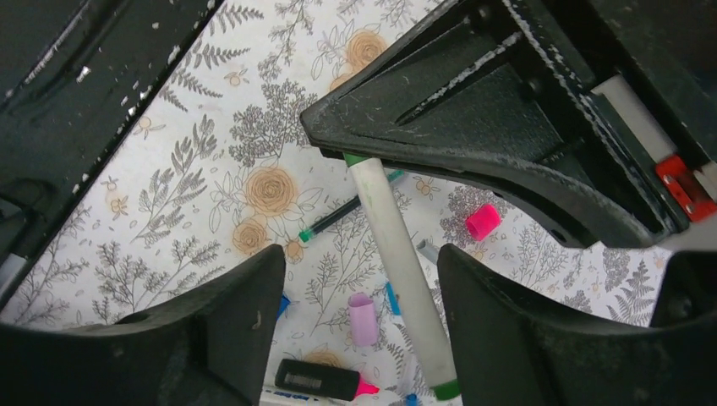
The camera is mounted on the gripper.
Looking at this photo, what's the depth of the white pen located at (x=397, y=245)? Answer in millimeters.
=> It's roughly 135 millimeters from the lens.
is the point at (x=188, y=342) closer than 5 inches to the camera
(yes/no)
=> Yes.
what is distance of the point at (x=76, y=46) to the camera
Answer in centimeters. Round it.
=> Looks like 25 centimeters.
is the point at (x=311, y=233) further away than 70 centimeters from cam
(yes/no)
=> No.
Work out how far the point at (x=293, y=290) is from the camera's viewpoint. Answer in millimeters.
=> 319 millimeters from the camera.
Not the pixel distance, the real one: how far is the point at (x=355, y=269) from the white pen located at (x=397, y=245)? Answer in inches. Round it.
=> approx 8 inches
